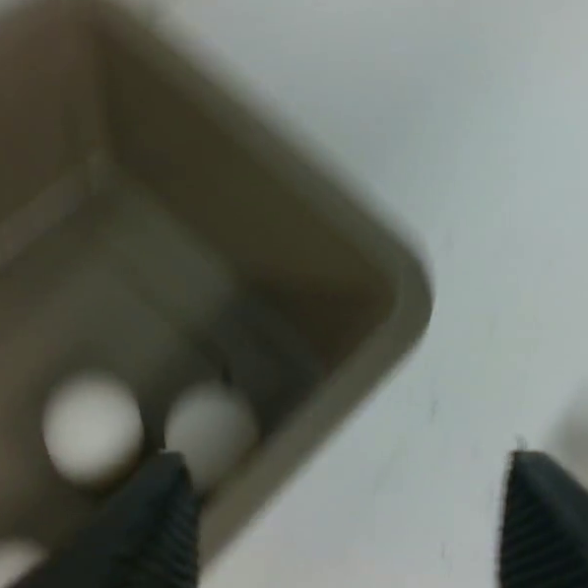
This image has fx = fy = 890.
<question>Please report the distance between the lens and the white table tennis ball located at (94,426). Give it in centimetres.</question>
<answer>~37.3 centimetres</answer>
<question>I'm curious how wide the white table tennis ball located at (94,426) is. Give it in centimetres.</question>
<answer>~4.0 centimetres</answer>
